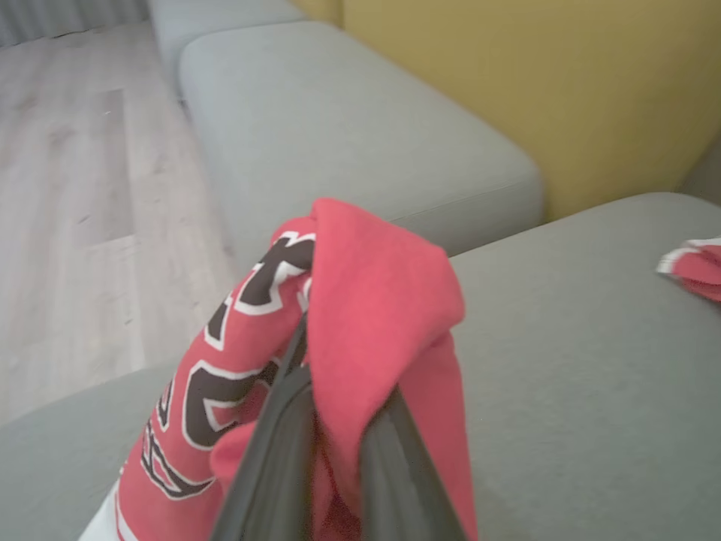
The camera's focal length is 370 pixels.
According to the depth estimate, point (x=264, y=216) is 59.0 centimetres from the camera.
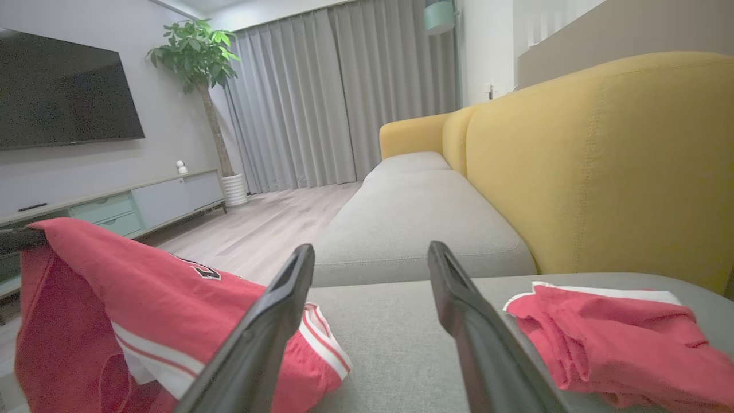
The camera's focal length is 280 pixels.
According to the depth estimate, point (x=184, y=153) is 304.3 centimetres from the camera.
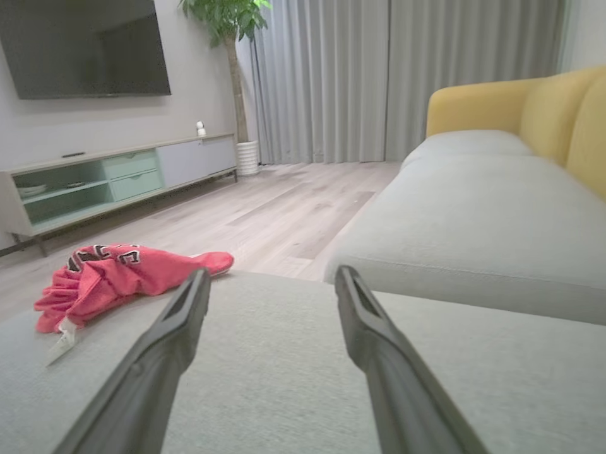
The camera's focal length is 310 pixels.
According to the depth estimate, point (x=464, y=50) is 314.0 centimetres from the camera.
